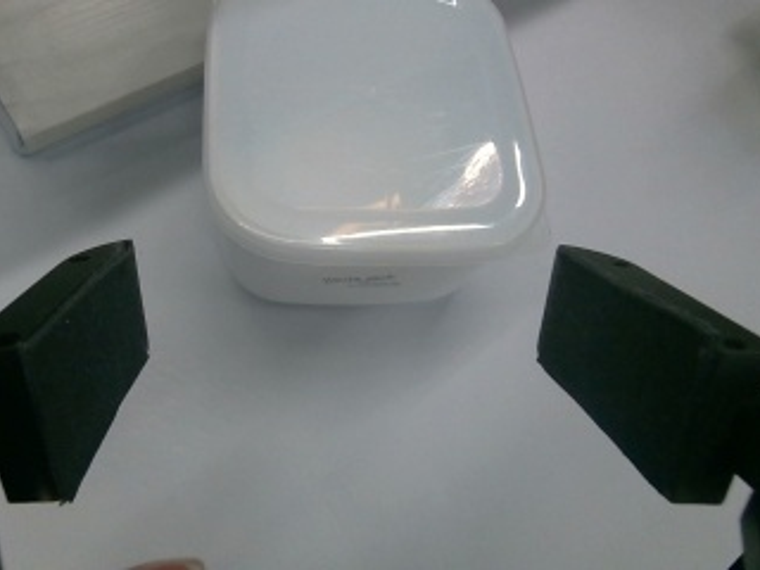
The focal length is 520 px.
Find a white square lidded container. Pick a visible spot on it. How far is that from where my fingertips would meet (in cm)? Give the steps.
Where the fingertips would meet: pixel (331, 262), depth ~ 10.8 cm
White square lidded container: pixel (371, 167), depth ~ 16.5 cm
Forward = object depth - fingertip depth = 16.5 - 10.8 = 5.7 cm
Right of the fingertips ~ 1.5 cm
Down from the fingertips ~ -3.3 cm
Total distance = sqrt(forward**2 + right**2 + down**2) = sqrt(5.7**2 + 1.5**2 + (-3.3)**2) = 6.8 cm
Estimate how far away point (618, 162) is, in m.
0.260
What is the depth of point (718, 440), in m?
0.073
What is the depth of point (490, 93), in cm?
18.1
